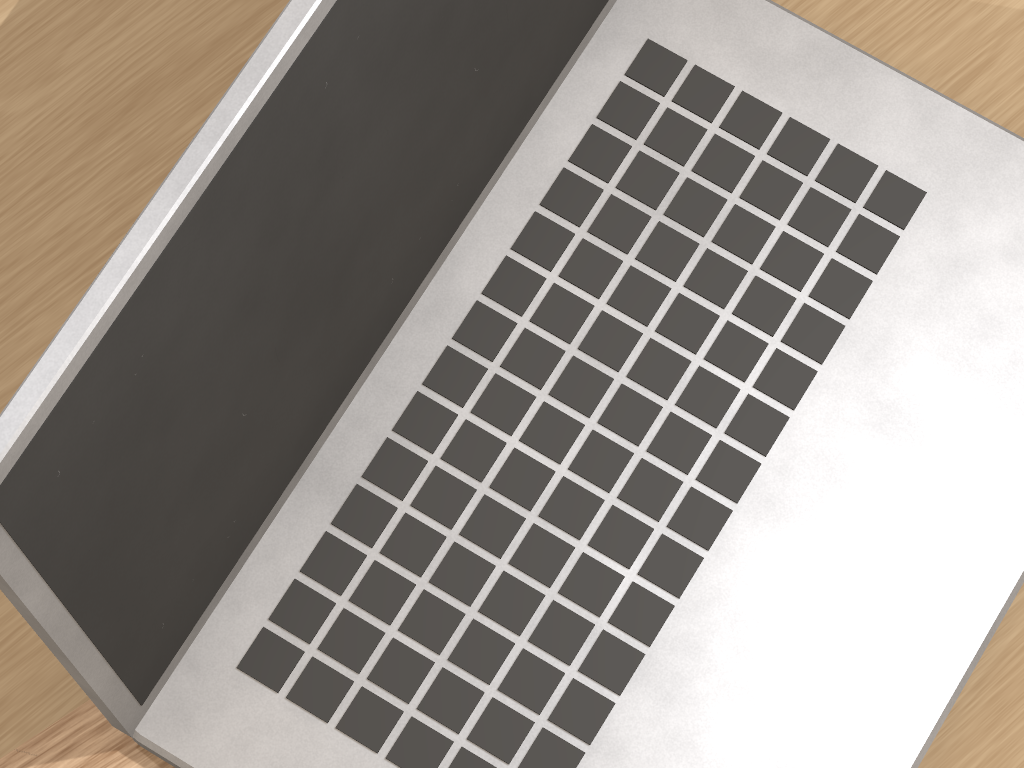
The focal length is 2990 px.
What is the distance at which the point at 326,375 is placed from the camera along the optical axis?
0.964 m

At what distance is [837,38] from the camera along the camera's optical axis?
1.044m

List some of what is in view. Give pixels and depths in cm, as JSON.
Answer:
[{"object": "laptop", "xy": [539, 403], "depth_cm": 99.9}]

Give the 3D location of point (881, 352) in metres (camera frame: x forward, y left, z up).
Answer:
(1.006, -0.124, 0.011)

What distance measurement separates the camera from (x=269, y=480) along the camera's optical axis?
963mm

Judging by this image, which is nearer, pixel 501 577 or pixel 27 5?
pixel 501 577

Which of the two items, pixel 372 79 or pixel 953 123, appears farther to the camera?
pixel 953 123

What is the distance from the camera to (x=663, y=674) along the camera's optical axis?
970mm

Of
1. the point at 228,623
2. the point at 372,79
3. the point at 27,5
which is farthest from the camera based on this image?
the point at 27,5

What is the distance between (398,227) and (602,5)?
0.425 ft

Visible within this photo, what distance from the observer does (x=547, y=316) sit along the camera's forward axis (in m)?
1.008

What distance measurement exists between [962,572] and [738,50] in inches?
7.89

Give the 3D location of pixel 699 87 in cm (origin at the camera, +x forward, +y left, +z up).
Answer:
(103.6, -6.5, 10.3)

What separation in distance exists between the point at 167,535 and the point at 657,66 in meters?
0.256

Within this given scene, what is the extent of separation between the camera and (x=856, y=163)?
3.369 ft

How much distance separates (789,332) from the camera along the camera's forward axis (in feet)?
3.303

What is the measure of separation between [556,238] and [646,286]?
0.035 meters

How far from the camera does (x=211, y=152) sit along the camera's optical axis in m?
0.808
